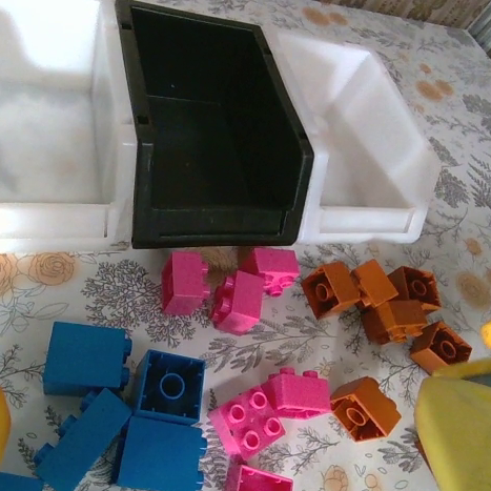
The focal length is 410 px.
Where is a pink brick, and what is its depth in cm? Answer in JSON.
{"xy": [247, 425], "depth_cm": 23.3}
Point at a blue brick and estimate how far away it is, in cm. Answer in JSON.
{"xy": [86, 354], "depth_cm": 21.3}
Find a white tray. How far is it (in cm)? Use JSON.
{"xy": [8, 139], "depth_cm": 29.8}
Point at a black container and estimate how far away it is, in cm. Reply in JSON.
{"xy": [224, 151], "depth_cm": 36.1}
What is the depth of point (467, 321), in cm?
35.4
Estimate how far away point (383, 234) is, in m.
0.33
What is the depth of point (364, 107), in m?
0.39
